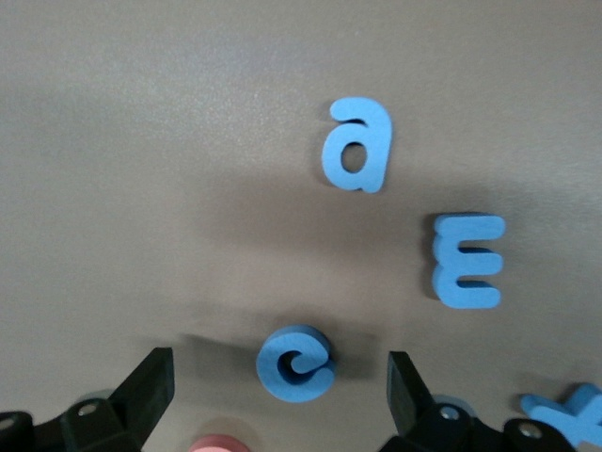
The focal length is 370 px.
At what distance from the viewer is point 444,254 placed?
139mm

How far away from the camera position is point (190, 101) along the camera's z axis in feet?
0.460

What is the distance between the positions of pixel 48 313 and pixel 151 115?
3.93 inches

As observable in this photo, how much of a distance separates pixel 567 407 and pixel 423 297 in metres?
0.078

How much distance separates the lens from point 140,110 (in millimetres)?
142

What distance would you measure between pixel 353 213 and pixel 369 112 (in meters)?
0.038

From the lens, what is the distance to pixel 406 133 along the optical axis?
0.138 meters

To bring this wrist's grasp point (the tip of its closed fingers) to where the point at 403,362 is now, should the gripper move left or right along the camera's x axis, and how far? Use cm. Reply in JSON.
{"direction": "right", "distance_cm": 4.7}

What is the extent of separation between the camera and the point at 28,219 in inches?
6.02

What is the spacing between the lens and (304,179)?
143 mm

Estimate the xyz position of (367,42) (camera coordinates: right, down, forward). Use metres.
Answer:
(0.023, -0.069, 0.133)

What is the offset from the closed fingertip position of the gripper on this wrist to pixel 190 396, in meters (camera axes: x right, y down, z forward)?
(-0.041, 0.013, 0.000)

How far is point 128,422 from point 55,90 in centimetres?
12.6

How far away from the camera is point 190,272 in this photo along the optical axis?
6.03 inches

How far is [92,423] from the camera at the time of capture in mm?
100

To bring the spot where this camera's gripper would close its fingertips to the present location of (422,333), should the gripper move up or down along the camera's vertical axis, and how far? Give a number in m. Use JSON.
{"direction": "up", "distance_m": 0.019}

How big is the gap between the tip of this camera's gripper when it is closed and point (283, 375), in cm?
1.0

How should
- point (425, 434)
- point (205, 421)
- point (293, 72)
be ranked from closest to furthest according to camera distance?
1. point (425, 434)
2. point (293, 72)
3. point (205, 421)

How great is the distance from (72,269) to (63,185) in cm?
3.6

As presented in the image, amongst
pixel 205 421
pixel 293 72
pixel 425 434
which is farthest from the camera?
pixel 205 421

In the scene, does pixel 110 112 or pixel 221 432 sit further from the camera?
pixel 221 432

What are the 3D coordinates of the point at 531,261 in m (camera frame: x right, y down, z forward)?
(0.091, 0.012, 0.144)

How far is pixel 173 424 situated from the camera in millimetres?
168

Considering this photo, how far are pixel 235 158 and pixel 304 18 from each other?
5.7cm

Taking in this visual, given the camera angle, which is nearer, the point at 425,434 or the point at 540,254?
the point at 425,434

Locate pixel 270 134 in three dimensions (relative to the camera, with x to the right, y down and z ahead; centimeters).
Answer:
(-1.3, -3.7, 14.1)

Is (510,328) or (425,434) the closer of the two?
(425,434)
